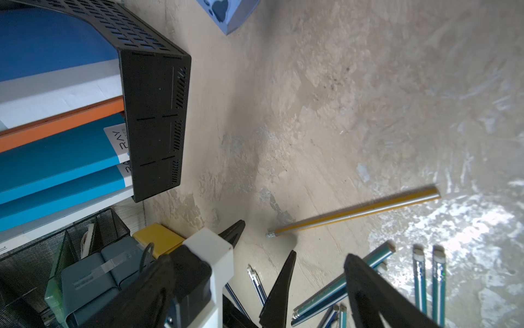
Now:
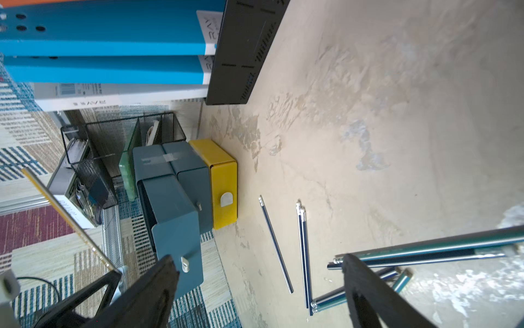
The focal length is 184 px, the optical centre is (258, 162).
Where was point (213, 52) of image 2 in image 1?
[128, 159]
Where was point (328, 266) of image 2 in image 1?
[292, 324]
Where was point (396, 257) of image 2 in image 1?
[330, 296]
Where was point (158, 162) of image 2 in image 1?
[95, 278]
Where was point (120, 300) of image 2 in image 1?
on the gripper
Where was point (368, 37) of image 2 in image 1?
[246, 127]
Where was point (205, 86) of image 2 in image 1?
[130, 187]
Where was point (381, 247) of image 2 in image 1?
[318, 290]
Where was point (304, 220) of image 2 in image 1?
[259, 284]
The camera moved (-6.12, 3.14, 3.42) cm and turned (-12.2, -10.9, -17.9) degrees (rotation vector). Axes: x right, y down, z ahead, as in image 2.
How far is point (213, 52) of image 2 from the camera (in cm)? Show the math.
Match in image 1: (128, 159)
Lens distortion: small, but non-square pixels can throw off triangulation
Depth by eye ≈ 28.4 cm
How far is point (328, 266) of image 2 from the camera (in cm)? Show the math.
Match in image 1: (292, 324)
Lens distortion: small, but non-square pixels can throw off triangulation
Depth by eye ≈ 27.4 cm
